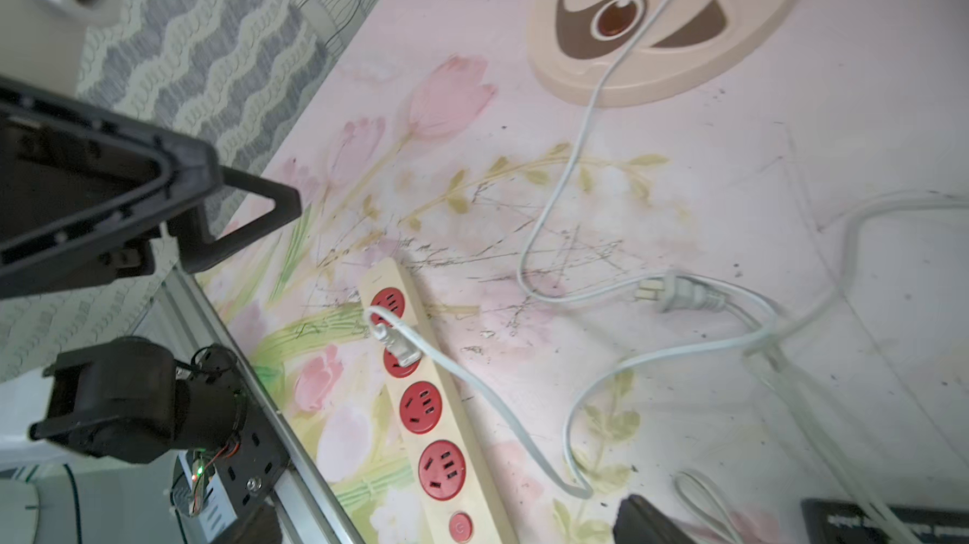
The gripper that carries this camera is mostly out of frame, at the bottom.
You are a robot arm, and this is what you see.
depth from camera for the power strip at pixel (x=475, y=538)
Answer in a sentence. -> In this image, the depth of the power strip at pixel (x=475, y=538) is roughly 9.3 inches.
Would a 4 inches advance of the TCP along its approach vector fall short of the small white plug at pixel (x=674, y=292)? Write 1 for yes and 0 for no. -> 1
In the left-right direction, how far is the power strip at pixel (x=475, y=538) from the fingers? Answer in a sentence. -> The left/right gap between the gripper fingers and the power strip at pixel (x=475, y=538) measures 0.8 inches right.
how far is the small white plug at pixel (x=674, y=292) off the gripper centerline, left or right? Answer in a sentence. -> Lining my fingers up with the small white plug at pixel (x=674, y=292) takes a sideways move of 6.1 inches right.
